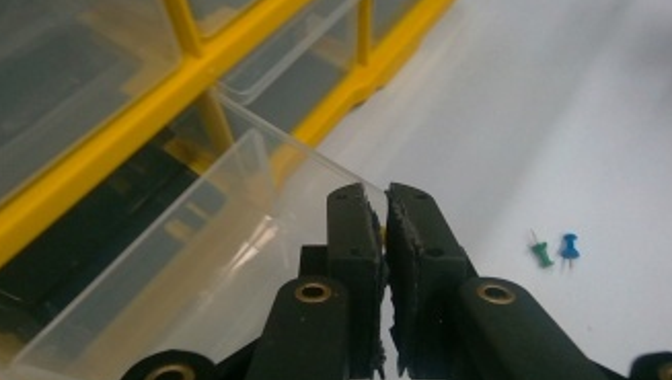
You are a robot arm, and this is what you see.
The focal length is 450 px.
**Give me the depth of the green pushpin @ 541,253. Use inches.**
10.0 inches

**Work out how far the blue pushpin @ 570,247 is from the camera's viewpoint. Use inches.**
10.0 inches

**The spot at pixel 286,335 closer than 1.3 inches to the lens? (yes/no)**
no

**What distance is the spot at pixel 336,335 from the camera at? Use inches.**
2.4 inches

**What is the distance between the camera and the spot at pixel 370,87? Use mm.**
308 millimeters

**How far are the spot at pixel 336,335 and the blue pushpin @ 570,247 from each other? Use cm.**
23.3 centimeters

